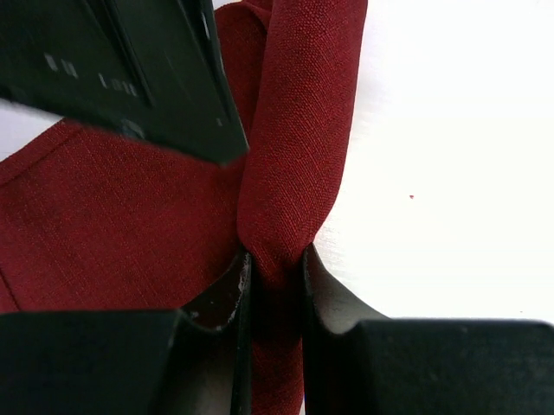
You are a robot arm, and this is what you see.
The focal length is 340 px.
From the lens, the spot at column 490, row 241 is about 15.8 cm away.
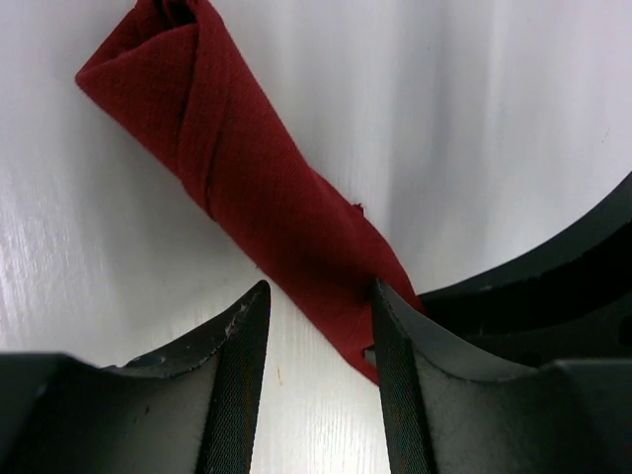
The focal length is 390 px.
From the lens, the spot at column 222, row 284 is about 15.4 cm away.
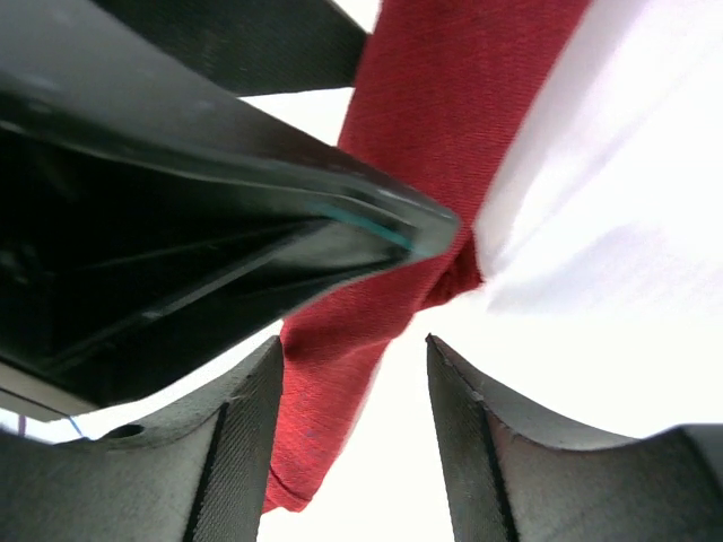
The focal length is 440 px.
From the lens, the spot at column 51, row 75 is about 3.6 cm away.
